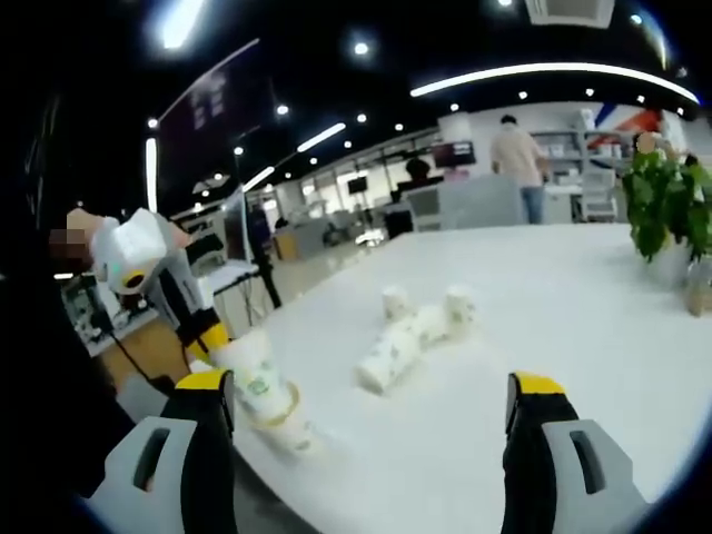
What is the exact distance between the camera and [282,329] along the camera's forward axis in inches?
21.90

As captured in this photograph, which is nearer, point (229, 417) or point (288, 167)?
point (229, 417)

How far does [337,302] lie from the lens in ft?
2.117

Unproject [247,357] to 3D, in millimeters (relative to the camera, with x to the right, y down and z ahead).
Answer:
(-105, 76, 177)

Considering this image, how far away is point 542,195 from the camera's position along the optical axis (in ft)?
6.096

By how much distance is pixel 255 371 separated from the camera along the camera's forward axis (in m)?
0.178

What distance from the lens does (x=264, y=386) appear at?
0.589 ft

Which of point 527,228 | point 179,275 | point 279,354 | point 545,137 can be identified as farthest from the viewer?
point 545,137

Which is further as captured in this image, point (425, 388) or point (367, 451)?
point (425, 388)

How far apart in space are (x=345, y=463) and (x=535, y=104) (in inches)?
220.91

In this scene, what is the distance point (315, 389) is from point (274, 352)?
0.589ft

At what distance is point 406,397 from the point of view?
0.910ft

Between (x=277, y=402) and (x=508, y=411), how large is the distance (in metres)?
0.191

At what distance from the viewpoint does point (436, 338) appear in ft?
1.184

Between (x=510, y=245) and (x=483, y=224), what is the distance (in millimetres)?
387

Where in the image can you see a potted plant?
(668, 206)

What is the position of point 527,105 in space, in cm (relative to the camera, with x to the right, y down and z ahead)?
(321.2, -334.1, 303.1)

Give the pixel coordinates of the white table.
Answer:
[579,323]

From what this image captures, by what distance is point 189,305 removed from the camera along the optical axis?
0.184 metres
